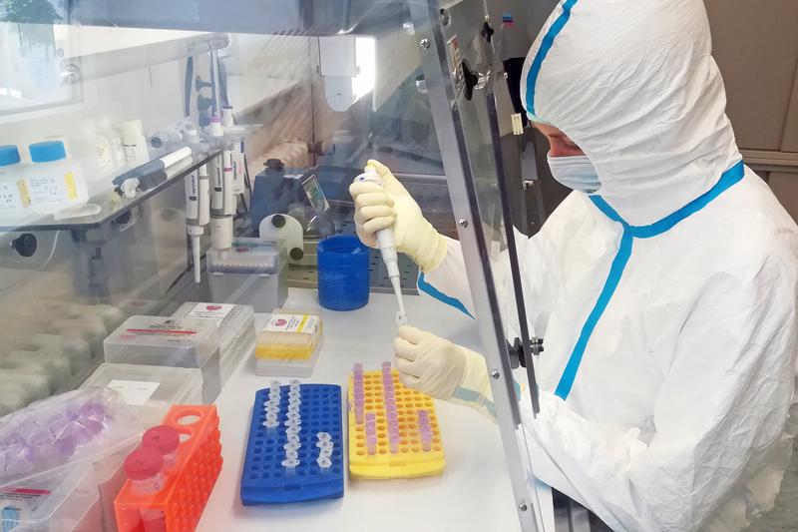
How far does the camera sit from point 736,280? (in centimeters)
~97.9 centimeters

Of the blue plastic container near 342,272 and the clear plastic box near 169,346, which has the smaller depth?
the clear plastic box

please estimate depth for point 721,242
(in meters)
~1.017 meters

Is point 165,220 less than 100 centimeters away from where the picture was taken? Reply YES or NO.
NO

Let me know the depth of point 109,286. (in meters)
~1.225 meters

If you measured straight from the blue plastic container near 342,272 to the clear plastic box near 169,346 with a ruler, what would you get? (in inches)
~14.3 inches

